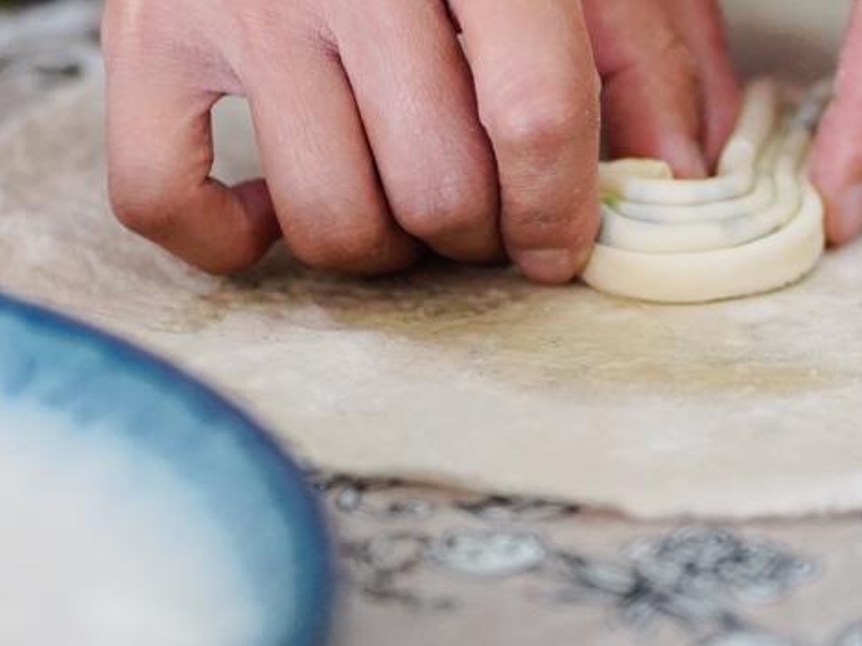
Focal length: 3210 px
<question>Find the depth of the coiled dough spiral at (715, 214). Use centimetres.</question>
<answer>Somewhere near 57.2 cm.</answer>
